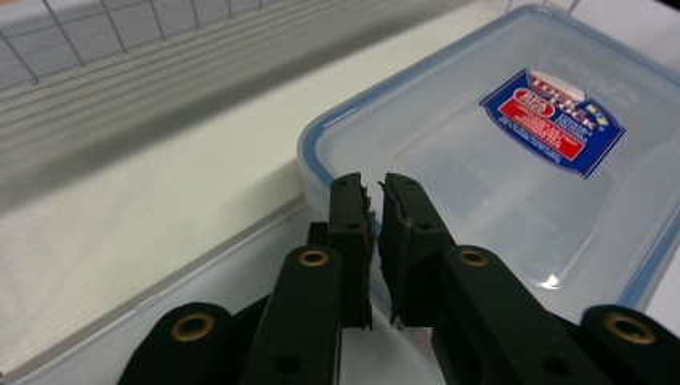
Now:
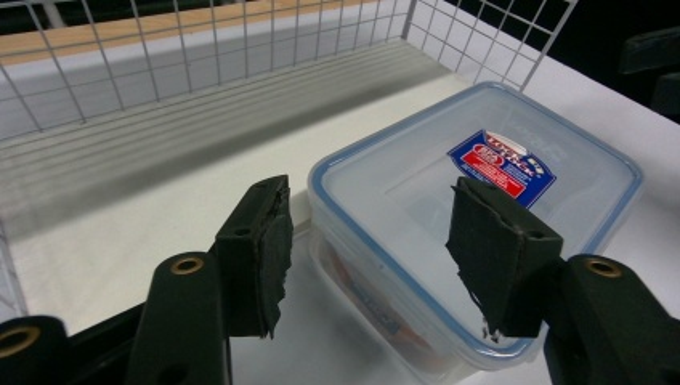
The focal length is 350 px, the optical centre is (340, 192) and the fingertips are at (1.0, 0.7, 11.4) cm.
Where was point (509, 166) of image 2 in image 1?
[561, 116]
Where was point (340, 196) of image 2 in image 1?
[338, 164]
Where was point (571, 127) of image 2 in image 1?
[642, 60]
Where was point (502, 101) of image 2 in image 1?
[549, 30]
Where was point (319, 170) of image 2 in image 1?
[312, 134]
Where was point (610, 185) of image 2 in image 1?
out of view
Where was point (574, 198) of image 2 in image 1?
[650, 156]
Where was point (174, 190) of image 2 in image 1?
[145, 161]
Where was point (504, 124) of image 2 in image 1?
[553, 60]
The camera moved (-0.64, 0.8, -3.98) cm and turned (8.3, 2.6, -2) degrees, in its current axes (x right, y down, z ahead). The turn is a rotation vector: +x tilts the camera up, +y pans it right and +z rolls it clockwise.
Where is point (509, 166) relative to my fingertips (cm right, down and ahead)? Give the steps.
In image 1: (561, 116)
Lens distortion: small
Without the rotation = (561, 116) rotated by (-8.3, -2.6, 2) degrees = (537, 176)
Disparity in x = 537 − 509 = 28 px
Pixels from centre = 537 − 340 = 197 px
Depth = (focal length × move right − pixels from centre × move ahead) ÷ disparity = (350 × (-0.64) − 197 × (-3.98)) ÷ 28 = (-224 − (-784.06)) ÷ 28 = 560.06 ÷ 28 = 20.0 cm
Right of the camera = (x − centre x) × depth ÷ focal length = (509 − 340) × 20.0 ÷ 350 = 9.7 cm
Down from the camera = (y − centre y) × depth ÷ focal length = (166 − 192) × 20.0 ÷ 350 = -1.5 cm
Offset = (right, down, depth) − fingertips = (9.7, -1.5, 20.0) − (1.0, 0.7, 11.4) = (8.7, -2.2, 8.6) cm
Between the fingers? no
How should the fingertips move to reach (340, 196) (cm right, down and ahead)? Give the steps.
In image 1: (338, 164)
Lens distortion: small
Without the rotation = (338, 164) rotated by (-8.3, -2.6, 2) degrees = (322, 214)
Disparity in x = 322 − 340 = -18 px
Pixels from centre = 322 − 340 = -18 px
Depth = (focal length × move right − pixels from centre × move ahead) ÷ disparity = (350 × (-0.64) − (-18) × (-3.98)) ÷ (-18) = (-224 − 71.64) ÷ (-18) = -295.64 ÷ (-18) = 16.4 cm
Right of the camera = (x − centre x) × depth ÷ focal length = (340 − 340) × 16.4 ÷ 350 = 0.0 cm
Down from the camera = (y − centre y) × depth ÷ focal length = (196 − 192) × 16.4 ÷ 350 = 0.2 cm
Offset = (right, down, depth) − fingertips = (0.0, 0.2, 16.4) − (1.0, 0.7, 11.4) = (-1.0, -0.5, 5.0) cm
Between the fingers? no
